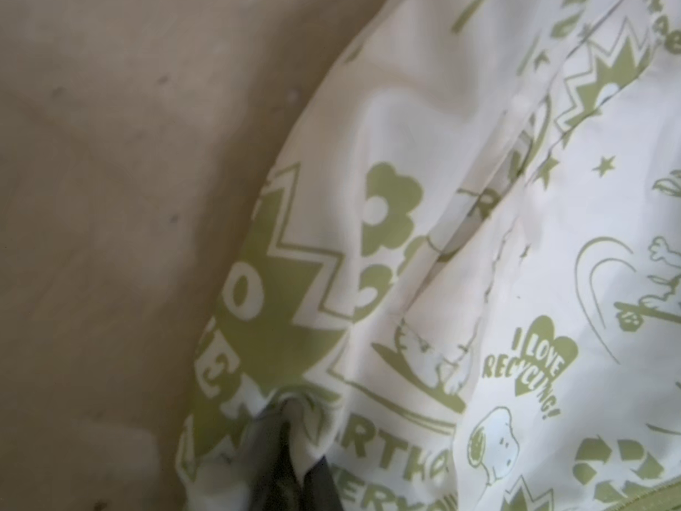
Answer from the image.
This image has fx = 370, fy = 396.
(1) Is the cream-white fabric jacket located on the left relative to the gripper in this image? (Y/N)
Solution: N
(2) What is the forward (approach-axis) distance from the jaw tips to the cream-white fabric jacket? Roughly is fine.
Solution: about 4 cm
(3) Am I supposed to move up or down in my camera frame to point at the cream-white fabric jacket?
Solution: up
